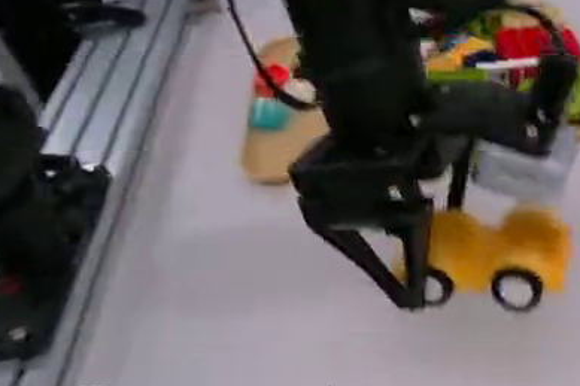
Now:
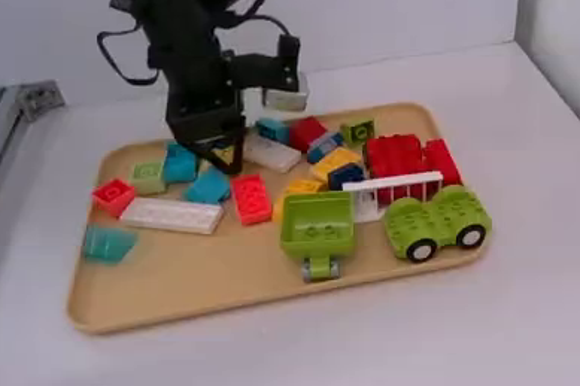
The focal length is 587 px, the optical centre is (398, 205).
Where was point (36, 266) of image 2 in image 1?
[211, 133]
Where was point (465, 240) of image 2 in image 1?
out of view
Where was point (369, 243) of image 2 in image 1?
hidden
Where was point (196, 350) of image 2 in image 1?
hidden
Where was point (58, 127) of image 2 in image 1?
[219, 28]
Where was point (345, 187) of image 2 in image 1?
[479, 66]
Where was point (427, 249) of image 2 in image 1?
hidden
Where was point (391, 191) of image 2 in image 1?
[521, 72]
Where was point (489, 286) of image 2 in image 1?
out of view
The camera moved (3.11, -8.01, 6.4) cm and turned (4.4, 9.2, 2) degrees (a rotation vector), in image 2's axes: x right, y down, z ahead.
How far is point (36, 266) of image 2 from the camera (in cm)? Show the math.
Match in image 1: (211, 133)
Lens distortion: small
Without the rotation = (211, 133) rotated by (-4.4, -9.2, -2) degrees = (100, 184)
Shift in y = 184 - 266 = -82 px
Pixels from centre = 184 - 205 = -21 px
Depth = (focal length × move down - pixels from centre × move ahead) / shift = (587 × (-8.01) - (-21) × 6.4) / (-82) = (-4701.87 - (-134.4)) / (-82) = -4567.47 / (-82) = 55.7 cm
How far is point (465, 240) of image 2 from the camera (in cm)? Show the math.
Match in image 1: out of view, so can't triangulate
Depth ≈ 53.8 cm
